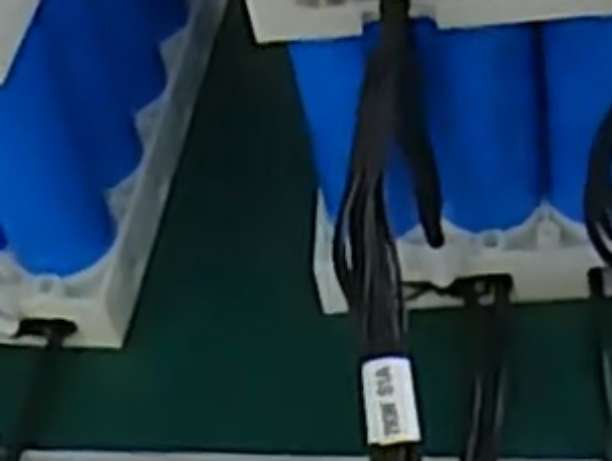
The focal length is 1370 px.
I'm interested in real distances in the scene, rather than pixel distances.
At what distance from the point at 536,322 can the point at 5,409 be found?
200 mm

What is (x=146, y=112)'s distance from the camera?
1.853 feet

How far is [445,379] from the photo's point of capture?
49.2cm

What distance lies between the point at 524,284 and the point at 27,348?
18.9 cm

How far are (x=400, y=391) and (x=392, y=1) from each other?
12.3 cm

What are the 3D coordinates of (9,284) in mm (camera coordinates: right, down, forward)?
(-112, 20, 530)

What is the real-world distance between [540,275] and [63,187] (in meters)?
0.176

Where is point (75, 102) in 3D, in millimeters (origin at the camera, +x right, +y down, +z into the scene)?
(-82, -46, 498)

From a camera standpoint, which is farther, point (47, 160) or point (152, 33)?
point (152, 33)

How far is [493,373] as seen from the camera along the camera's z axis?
1.604ft

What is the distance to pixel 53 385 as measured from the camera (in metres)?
0.525

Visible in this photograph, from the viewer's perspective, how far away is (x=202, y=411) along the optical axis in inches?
21.43

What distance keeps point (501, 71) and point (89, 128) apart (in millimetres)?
159

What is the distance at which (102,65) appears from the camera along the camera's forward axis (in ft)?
1.711

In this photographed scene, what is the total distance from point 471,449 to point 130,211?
0.165 metres

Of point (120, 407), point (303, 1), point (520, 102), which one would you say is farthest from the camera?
point (120, 407)

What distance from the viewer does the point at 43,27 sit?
0.462 metres

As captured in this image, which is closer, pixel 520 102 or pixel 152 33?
pixel 520 102

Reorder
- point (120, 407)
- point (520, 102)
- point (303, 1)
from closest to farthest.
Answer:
point (303, 1) < point (520, 102) < point (120, 407)

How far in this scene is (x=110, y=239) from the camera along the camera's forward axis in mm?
534

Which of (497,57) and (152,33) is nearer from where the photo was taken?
(497,57)

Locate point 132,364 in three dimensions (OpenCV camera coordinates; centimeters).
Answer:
(-6.7, 5.2, 53.8)

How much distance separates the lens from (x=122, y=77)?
54.5cm
